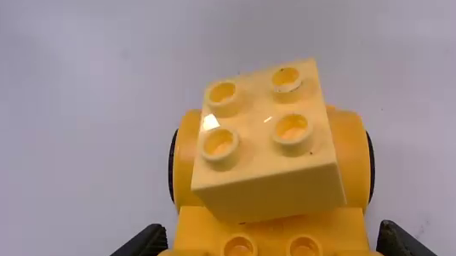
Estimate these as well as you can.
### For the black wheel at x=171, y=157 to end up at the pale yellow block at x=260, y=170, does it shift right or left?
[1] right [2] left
1

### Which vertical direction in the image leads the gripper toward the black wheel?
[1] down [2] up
2

